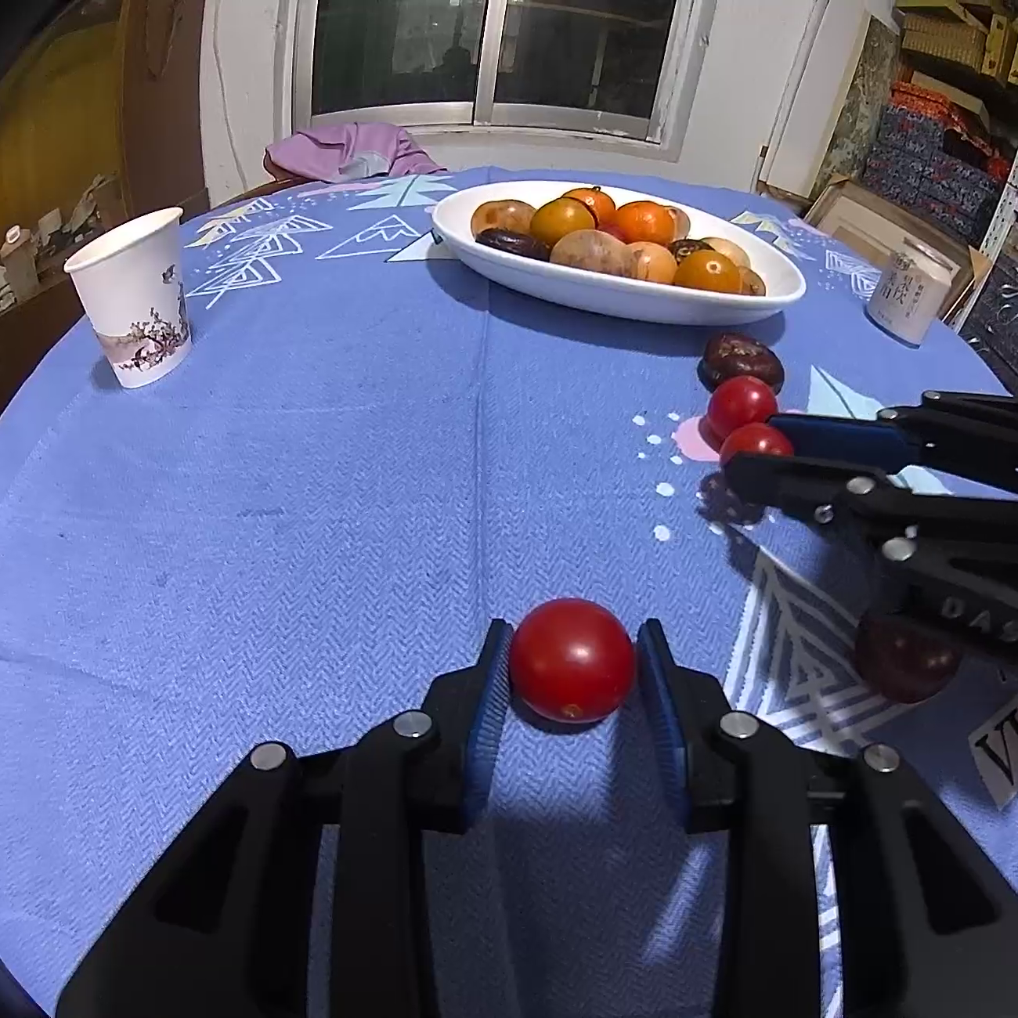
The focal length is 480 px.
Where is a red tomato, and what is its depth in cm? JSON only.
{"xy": [570, 666], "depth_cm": 10.2}
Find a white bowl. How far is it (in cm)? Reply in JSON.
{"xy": [591, 291], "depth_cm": 21.0}
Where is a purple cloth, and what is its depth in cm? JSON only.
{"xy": [335, 153], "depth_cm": 72.7}
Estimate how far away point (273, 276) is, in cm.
25.8
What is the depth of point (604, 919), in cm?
8.4
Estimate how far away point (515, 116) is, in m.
1.038
